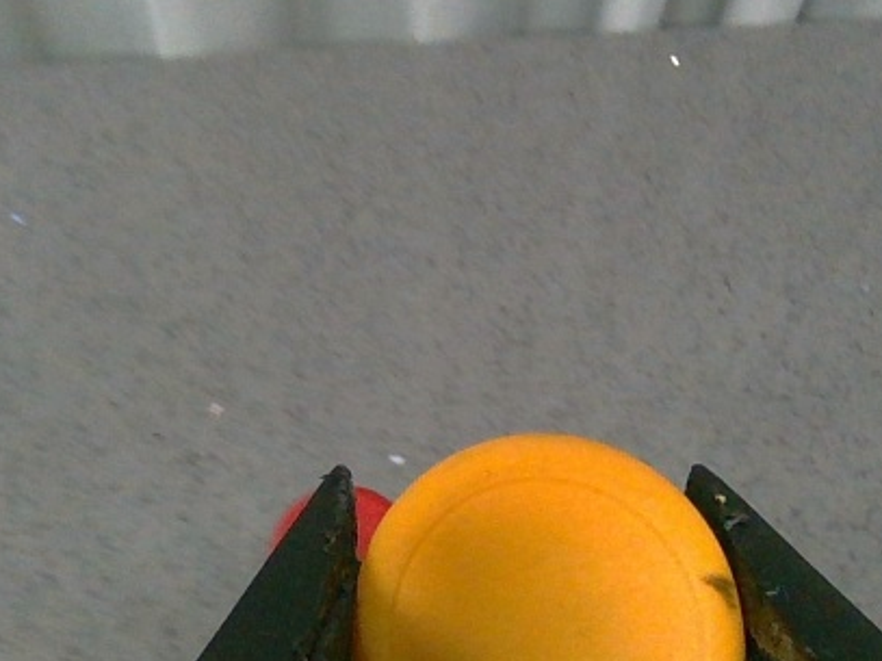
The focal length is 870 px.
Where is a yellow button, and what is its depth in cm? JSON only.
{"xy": [551, 618], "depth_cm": 7.8}
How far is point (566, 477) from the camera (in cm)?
8.3
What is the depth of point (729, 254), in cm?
41.1
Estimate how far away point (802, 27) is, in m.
0.539
